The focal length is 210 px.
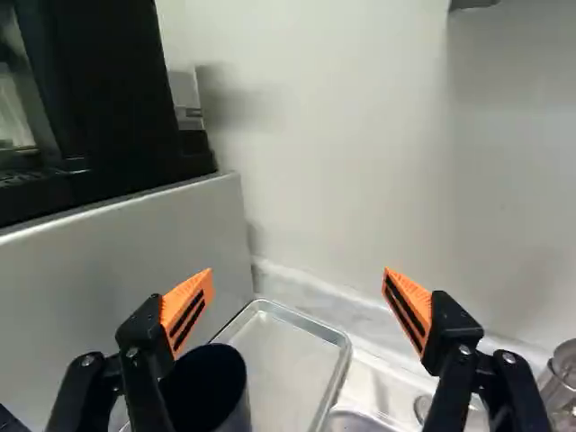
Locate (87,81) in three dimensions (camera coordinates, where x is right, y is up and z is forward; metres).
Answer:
(-0.214, 0.146, 0.213)

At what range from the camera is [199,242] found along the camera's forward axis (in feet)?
1.100

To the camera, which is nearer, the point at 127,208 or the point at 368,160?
the point at 127,208

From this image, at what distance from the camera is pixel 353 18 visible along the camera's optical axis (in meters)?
0.282

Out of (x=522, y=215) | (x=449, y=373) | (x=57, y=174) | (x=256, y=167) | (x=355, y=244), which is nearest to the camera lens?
(x=449, y=373)

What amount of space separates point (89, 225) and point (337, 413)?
0.417m

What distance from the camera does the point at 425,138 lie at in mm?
291

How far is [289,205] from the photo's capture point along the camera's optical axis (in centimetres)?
44.2

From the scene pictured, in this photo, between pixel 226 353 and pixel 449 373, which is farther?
pixel 226 353

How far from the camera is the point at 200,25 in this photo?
0.392 meters

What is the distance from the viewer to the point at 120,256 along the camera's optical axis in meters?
0.242

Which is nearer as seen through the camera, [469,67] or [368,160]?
[469,67]

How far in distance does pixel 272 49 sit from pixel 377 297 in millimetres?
474

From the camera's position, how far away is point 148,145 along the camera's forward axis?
274 mm

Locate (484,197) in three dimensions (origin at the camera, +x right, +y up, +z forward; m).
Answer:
(0.249, 0.036, 0.283)

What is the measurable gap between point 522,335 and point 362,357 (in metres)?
0.253

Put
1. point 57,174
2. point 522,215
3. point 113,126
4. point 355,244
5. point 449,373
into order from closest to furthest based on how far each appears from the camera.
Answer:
1. point 449,373
2. point 57,174
3. point 113,126
4. point 522,215
5. point 355,244

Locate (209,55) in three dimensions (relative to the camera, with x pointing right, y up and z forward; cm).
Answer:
(-16.7, 32.3, 40.7)

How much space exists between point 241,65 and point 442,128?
13.60 inches

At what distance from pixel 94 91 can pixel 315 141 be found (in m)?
0.285

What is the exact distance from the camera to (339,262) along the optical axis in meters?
0.434

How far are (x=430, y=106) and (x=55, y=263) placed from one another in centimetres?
44.8

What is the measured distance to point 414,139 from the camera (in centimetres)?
29.8
